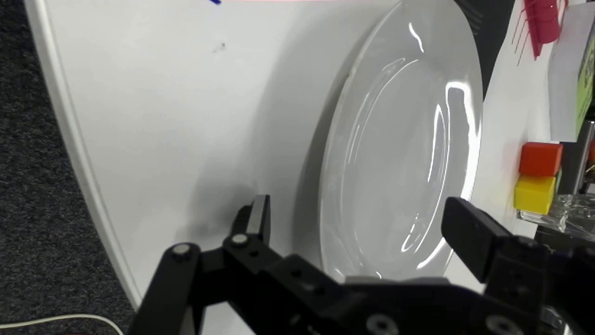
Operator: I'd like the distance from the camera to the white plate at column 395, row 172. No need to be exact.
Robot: 24 centimetres or so.
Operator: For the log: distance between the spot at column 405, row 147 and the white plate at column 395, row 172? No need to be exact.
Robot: I'd say 2 centimetres.
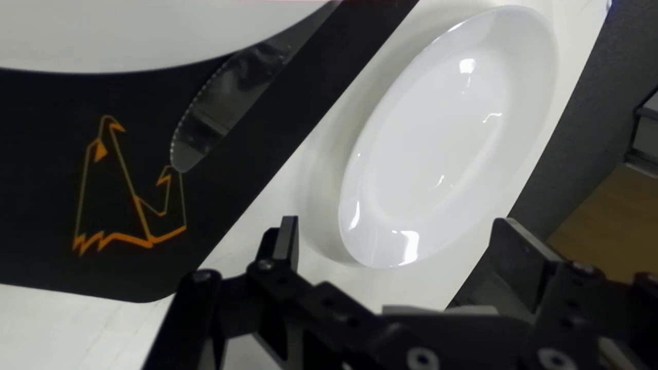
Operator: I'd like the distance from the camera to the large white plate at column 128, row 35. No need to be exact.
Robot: 10 centimetres or so.
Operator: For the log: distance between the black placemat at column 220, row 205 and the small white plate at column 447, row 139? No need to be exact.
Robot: I'd say 16 centimetres.
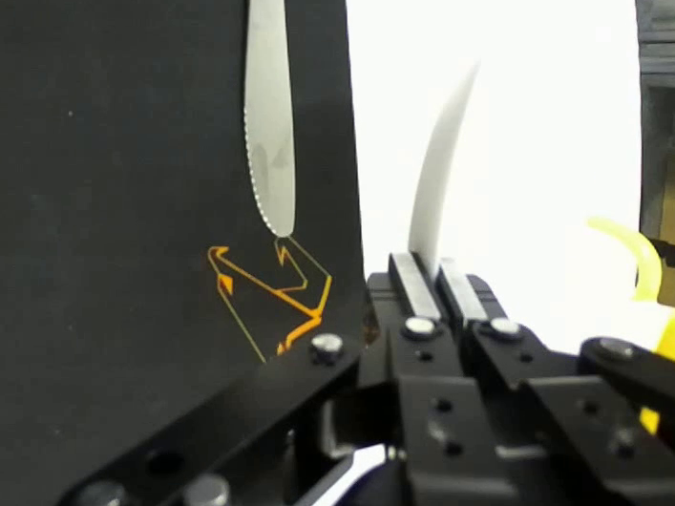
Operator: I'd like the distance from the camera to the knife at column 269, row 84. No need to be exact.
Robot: 21 centimetres or so.
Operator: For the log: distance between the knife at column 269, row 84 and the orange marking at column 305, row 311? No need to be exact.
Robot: I'd say 9 centimetres.
